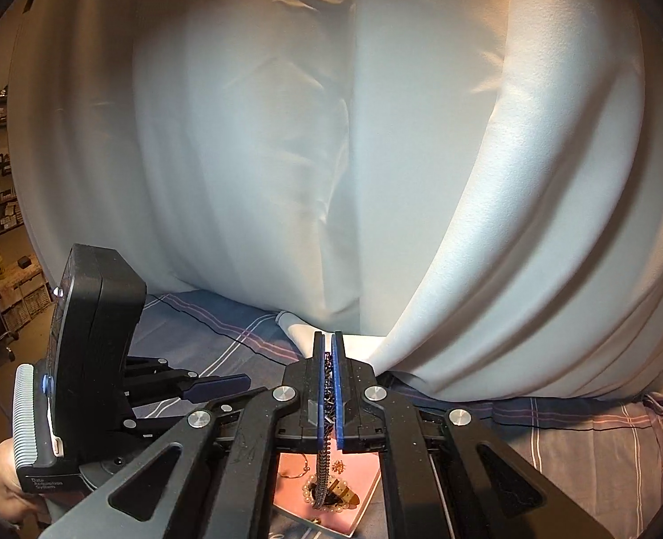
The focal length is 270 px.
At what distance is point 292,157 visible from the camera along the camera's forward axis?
34.5cm

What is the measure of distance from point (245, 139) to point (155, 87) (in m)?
0.179

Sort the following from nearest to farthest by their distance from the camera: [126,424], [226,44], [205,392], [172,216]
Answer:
[126,424] < [205,392] < [226,44] < [172,216]

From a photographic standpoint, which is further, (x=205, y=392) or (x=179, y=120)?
(x=179, y=120)

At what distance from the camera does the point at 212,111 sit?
28.8 centimetres

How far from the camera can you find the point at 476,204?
161 millimetres

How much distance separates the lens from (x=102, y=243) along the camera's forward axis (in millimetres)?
479

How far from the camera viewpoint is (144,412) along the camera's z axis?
1.109 ft

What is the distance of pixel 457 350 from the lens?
287 millimetres

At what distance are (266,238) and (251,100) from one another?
0.686 feet

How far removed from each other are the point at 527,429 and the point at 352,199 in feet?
1.590

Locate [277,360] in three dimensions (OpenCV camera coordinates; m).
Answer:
(-0.103, 0.176, 0.502)

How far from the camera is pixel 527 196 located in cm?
13.9

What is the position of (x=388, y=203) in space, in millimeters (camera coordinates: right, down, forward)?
(61, -70, 280)

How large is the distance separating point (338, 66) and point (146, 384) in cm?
36.7

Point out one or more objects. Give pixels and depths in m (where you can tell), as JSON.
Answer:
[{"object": "chain", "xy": [325, 471]}, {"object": "tray", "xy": [291, 471], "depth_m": 0.304}]

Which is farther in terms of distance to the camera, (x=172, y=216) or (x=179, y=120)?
(x=172, y=216)

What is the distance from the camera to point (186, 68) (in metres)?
0.249
